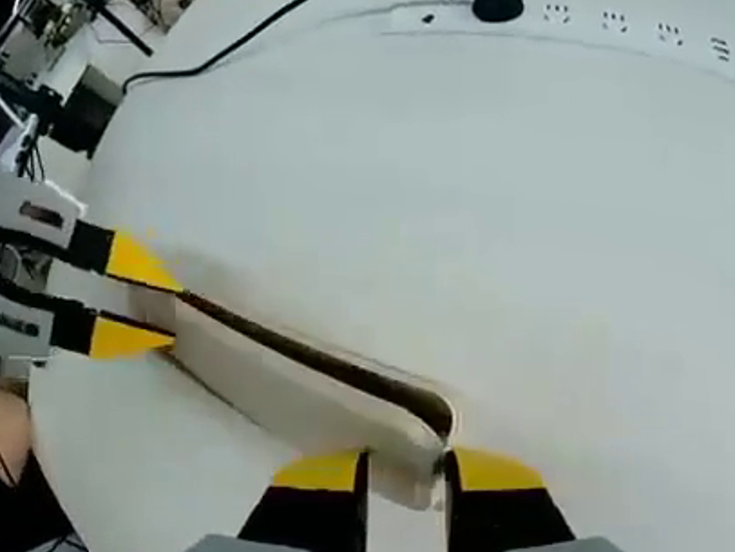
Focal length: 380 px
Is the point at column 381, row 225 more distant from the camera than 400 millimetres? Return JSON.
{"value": false}
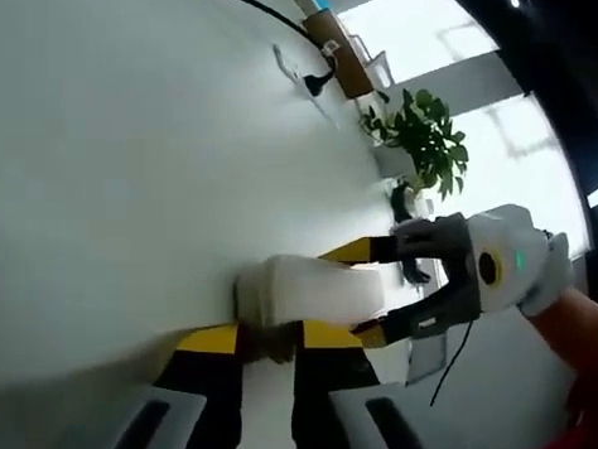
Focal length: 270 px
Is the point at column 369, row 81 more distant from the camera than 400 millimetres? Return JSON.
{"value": true}
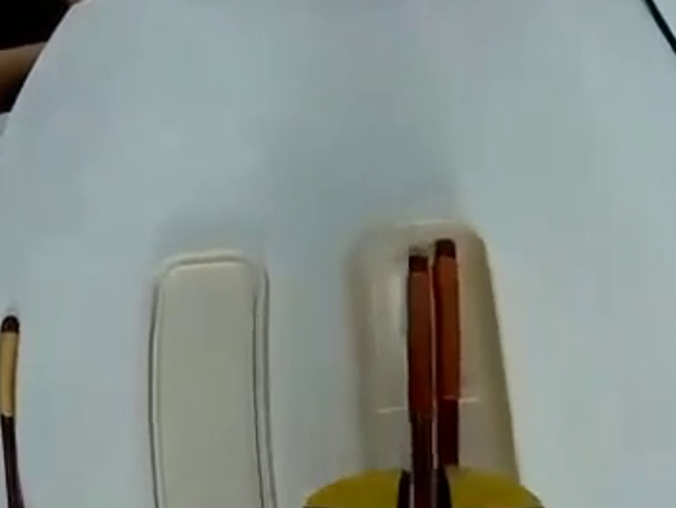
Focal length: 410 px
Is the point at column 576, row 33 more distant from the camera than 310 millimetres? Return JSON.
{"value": false}
